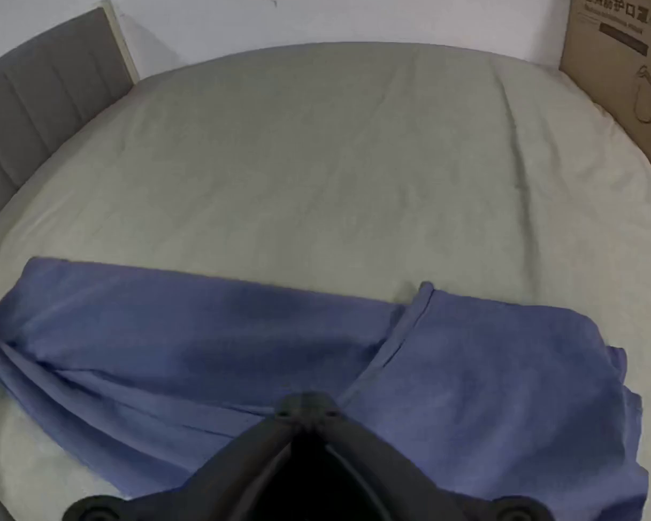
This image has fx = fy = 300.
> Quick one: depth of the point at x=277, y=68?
Around 0.632 m.
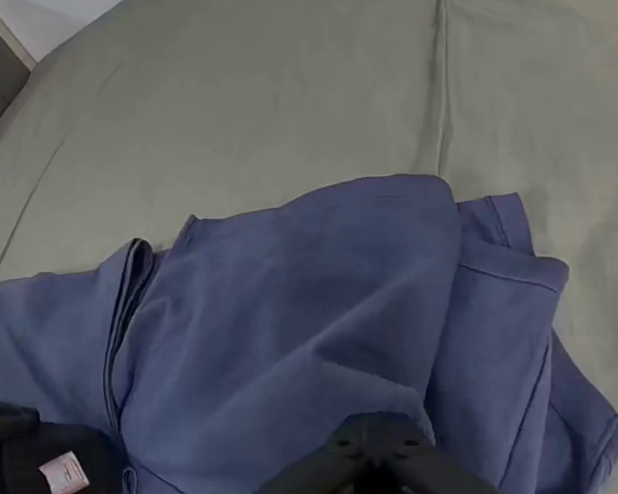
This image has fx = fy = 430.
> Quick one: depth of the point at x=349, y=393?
Around 0.156 m.
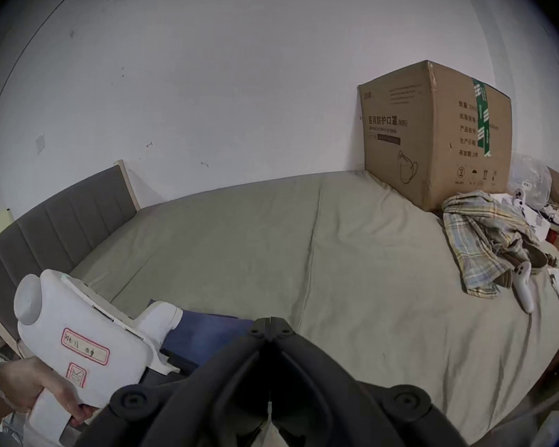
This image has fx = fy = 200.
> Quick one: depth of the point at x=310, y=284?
Around 0.366 m.
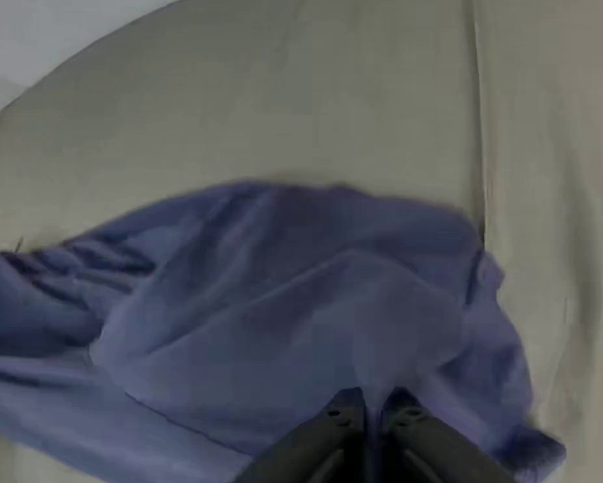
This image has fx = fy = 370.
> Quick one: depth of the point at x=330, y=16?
Around 0.367 m.
